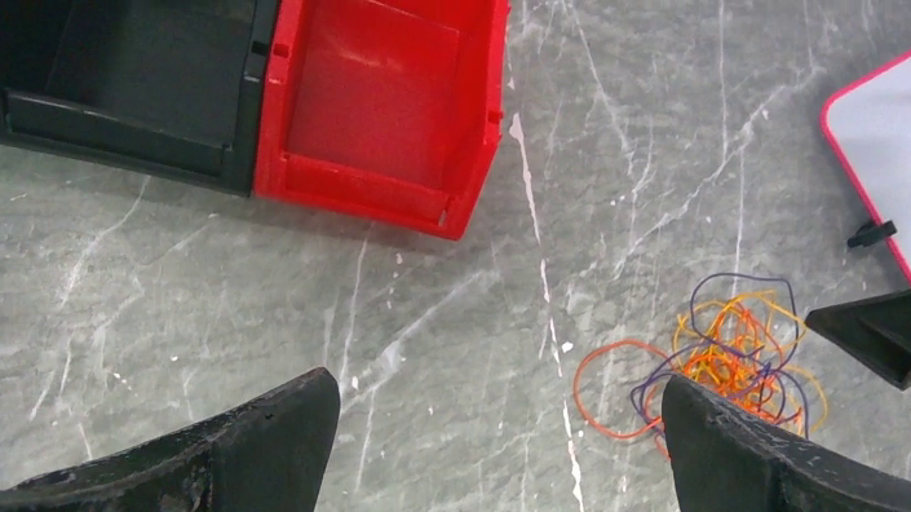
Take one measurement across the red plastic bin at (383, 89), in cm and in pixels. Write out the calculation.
Real span ≈ 12.2 cm
Edges: (264, 97), (501, 122)
Span in pixels = √((501 − 264)² + (122 − 97)²) = 238 px
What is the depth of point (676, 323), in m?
0.432
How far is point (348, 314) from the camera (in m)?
0.338
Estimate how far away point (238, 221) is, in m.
0.323
